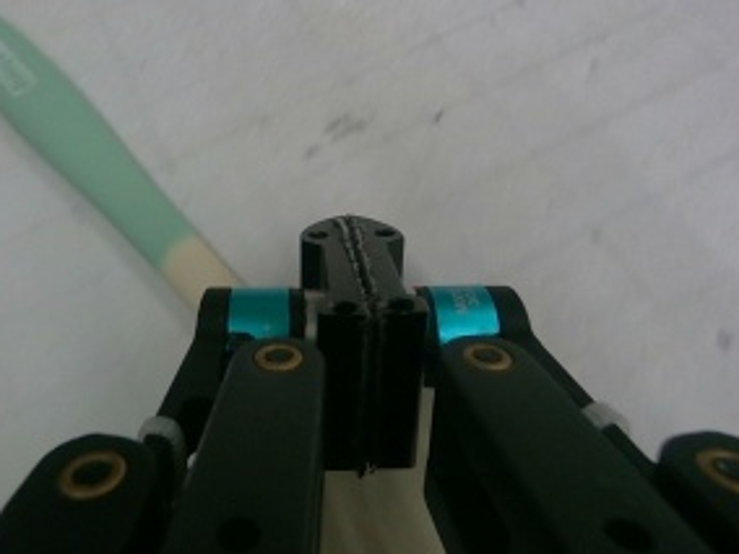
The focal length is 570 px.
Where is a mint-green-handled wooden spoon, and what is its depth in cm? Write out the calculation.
Position in the image: (35, 94)
Opposite edges: (65, 176), (114, 133)
Span in pixels = √((114 - 65)² + (176 - 133)²) = 65 px
Actual span ≈ 1.5 cm
Depth = focal length × actual span / span in pixels = 570 × 1.5 / 65 = 13.2 cm
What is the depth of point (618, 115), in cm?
11.9
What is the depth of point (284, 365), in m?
0.06
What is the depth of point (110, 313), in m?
0.12
